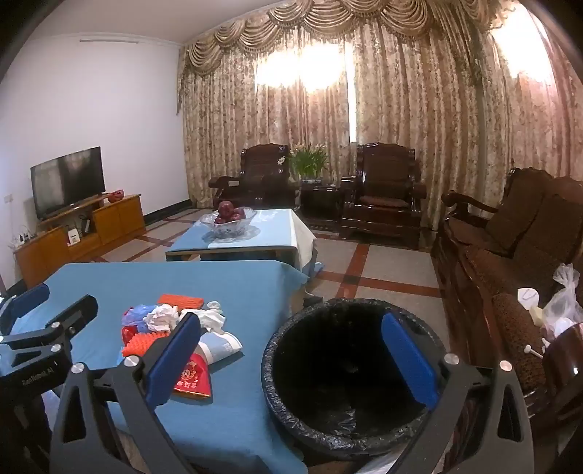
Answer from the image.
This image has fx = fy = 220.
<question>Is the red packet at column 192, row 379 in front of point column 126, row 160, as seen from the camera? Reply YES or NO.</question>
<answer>YES</answer>
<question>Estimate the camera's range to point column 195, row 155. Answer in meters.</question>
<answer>3.61</answer>
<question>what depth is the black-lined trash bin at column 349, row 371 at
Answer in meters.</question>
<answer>0.50</answer>
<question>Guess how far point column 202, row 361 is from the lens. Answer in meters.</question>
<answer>0.34</answer>
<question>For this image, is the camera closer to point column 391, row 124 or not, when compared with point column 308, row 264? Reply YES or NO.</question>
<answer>NO</answer>
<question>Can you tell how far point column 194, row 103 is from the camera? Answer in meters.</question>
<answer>3.19</answer>
